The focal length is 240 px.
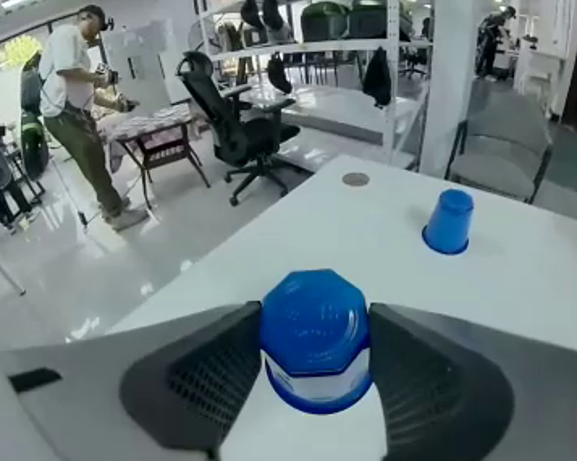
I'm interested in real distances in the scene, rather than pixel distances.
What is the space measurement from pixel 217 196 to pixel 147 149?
90.9 cm

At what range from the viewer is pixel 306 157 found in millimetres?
1936

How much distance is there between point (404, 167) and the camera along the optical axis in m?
1.61

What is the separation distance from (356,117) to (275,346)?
1425mm

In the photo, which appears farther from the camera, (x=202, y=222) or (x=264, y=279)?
(x=202, y=222)

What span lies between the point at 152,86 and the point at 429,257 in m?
5.48

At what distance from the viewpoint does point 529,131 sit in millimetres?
880

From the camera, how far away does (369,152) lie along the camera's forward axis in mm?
1871

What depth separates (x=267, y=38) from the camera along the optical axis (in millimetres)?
1537

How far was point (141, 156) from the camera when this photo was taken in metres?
2.23

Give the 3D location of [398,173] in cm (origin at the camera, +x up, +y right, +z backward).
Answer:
(12.1, 24.3, -49.7)

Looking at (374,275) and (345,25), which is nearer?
(374,275)

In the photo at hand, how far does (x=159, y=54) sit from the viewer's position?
3781 millimetres

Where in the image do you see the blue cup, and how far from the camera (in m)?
[315, 342], 0.096 m

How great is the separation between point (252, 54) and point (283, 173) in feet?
3.32

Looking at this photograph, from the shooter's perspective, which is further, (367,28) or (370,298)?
(367,28)

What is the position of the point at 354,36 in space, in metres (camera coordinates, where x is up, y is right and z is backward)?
(1.083, 0.357, -1.077)

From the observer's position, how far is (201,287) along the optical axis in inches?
14.04
